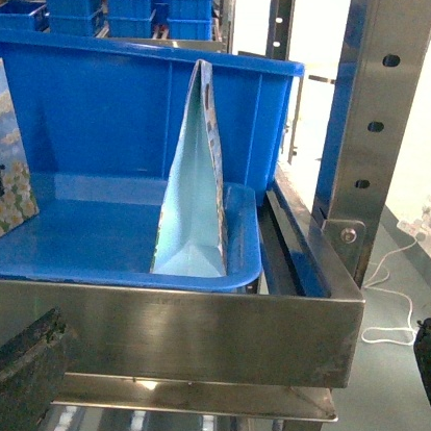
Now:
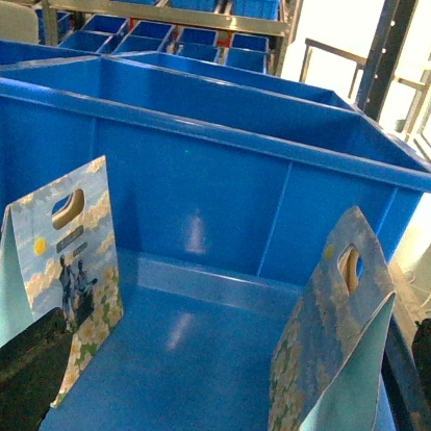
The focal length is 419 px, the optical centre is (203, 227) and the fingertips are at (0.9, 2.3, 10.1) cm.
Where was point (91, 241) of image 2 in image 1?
out of view
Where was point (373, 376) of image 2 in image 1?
[207, 144]
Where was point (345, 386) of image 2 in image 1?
[192, 167]
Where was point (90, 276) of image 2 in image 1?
out of view
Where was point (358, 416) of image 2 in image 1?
[207, 191]
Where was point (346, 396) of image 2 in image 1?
[194, 174]
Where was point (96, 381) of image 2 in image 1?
[8, 245]
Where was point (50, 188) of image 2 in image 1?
out of view
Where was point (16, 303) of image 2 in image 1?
out of view
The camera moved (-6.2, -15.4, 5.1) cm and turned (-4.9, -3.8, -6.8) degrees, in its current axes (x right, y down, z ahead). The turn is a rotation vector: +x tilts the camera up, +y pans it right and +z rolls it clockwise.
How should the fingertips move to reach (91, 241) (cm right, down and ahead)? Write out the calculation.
In image 1: out of view, so can't triangulate
Depth ≈ 32.9 cm
Right of the camera = (x − centre x) × depth ÷ focal length = (91 − 203) × 32.9 ÷ 419 = -8.8 cm
Down from the camera = (y − centre y) × depth ÷ focal length = (241 − 227) × 32.9 ÷ 419 = 1.1 cm
From the fingertips = (right, down, depth) − fingertips = (-8.8, 1.1, 32.9) − (0.9, 2.3, 10.1) = (-9.7, -1.2, 22.8) cm
Is that point where the fingertips would close? no
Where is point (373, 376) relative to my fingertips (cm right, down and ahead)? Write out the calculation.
In image 1: (207, 144)
Lens distortion: small
Corrected for the turn = (207, 144) rotated by (4.9, 3.8, 6.8) degrees = (247, 108)
Shift in y = 108 − 376 = -268 px
Pixels from centre = 108 − 227 = -119 px
Depth = (focal length × move down − pixels from centre × move ahead) ÷ shift = (419 × (-15.4) − (-119) × 5.1) ÷ (-268) = (-6452.6 − (-606.9)) ÷ (-268) = -5845.7 ÷ (-268) = 21.8 cm
Right of the camera = (x − centre x) × depth ÷ focal length = (373 − 203) × 21.8 ÷ 419 = 8.8 cm
Down from the camera = (y − centre y) × depth ÷ focal length = (376 − 227) × 21.8 ÷ 419 = 7.8 cm
From the fingertips = (right, down, depth) − fingertips = (8.8, 7.8, 21.8) − (0.9, 2.3, 10.1) = (7.9, 5.5, 11.7) cm
Is that point where the fingertips would close? no
